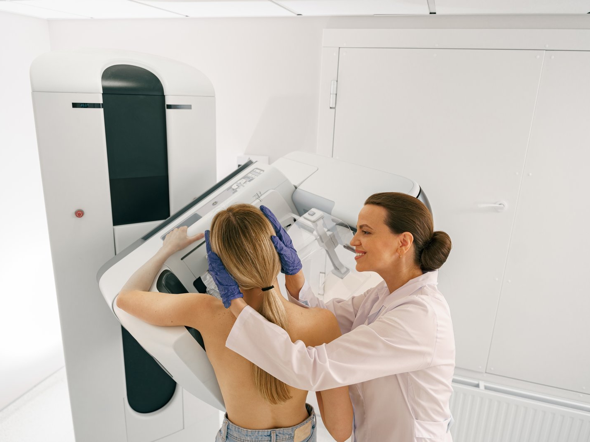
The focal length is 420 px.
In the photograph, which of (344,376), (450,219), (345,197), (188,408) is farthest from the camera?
(450,219)

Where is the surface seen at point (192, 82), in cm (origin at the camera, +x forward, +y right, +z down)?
(143, -35, -47)

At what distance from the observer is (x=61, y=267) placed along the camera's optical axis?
137 centimetres

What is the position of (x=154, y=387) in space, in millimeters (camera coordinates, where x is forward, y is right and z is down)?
(1577, -528, 623)

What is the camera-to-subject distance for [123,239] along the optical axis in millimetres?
1427

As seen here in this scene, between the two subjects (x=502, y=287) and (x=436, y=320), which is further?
(x=502, y=287)

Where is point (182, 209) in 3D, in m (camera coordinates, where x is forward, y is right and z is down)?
(1.43, -0.38, -0.04)

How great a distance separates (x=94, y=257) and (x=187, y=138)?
50cm

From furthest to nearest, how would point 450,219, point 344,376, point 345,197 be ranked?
point 450,219
point 345,197
point 344,376

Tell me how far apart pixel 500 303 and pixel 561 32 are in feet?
3.98

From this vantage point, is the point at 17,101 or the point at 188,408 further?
the point at 17,101

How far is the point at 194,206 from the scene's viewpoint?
1426mm

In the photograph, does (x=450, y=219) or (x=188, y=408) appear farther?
(x=450, y=219)

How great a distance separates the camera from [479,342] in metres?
2.11

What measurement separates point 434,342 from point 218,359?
0.56 meters

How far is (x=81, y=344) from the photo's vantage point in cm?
145

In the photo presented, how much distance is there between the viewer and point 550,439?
2050 mm

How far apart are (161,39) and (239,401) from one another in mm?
1917

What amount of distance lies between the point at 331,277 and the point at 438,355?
0.77 metres

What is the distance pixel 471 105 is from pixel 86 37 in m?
2.08

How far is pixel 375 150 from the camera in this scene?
2.00m

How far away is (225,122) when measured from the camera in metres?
2.26

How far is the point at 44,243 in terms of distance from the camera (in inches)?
99.8
